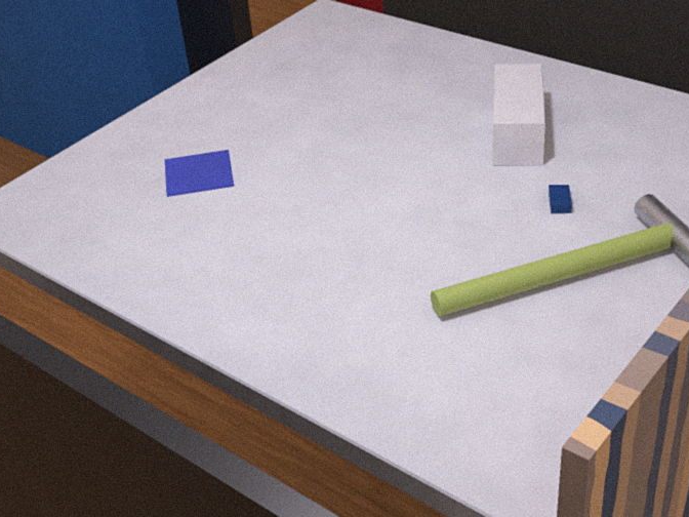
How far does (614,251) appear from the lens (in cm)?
103.1

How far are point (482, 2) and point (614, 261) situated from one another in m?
0.717

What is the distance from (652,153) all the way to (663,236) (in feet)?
0.618

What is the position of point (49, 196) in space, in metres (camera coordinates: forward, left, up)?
(1.225, 0.345, 0.073)

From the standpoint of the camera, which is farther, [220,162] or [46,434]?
[220,162]

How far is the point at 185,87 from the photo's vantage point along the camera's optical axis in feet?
4.631

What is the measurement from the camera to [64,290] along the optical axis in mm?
1096

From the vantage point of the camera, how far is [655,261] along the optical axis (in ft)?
3.440

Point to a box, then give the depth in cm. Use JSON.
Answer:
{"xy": [518, 115], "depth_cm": 118.0}

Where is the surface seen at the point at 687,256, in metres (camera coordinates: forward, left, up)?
(1.025, -0.333, 0.001)

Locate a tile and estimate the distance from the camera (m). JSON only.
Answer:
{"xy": [198, 172], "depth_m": 1.235}

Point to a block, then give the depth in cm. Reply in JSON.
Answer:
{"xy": [560, 199], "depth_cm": 112.4}

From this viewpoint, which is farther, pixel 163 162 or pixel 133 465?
pixel 163 162

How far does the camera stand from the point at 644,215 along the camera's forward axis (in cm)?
108.3

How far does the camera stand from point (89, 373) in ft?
2.350

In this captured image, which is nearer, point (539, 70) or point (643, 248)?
point (643, 248)

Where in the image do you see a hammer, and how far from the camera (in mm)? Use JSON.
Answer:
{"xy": [583, 260], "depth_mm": 1024}

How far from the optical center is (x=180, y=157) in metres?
1.265

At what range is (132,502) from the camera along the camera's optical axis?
0.748m

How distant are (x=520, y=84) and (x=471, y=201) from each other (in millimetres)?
177

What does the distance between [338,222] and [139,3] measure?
4.816ft
